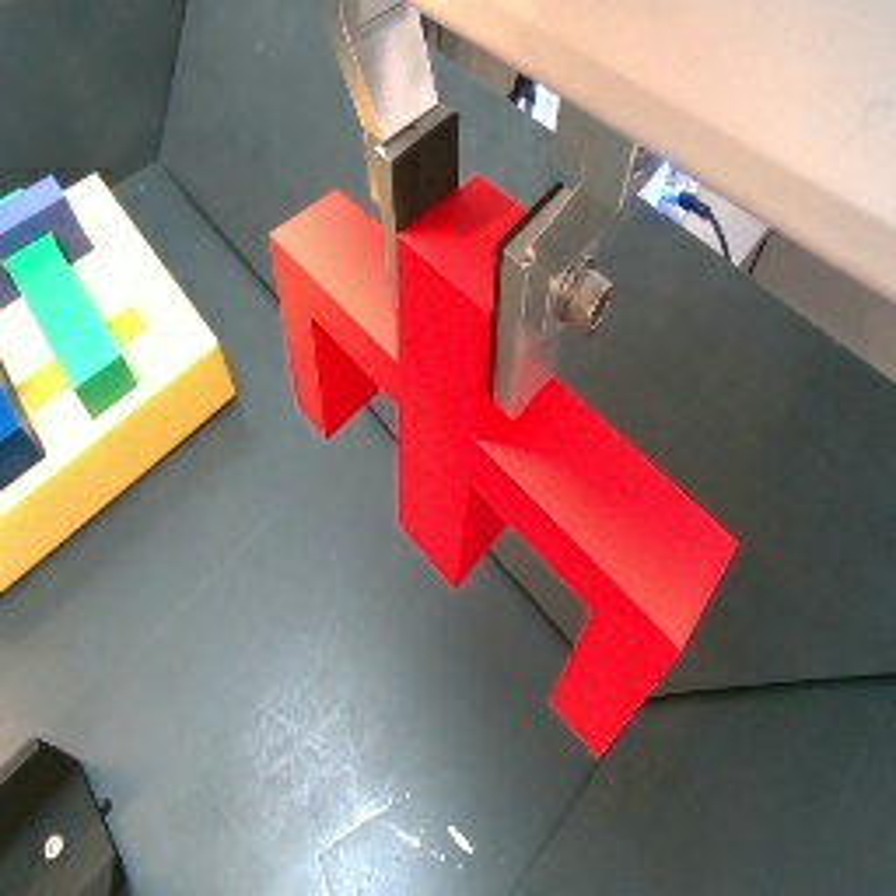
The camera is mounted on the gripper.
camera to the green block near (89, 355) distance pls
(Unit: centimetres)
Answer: Approx. 39.1 cm
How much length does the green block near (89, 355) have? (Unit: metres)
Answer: Approx. 0.134 m
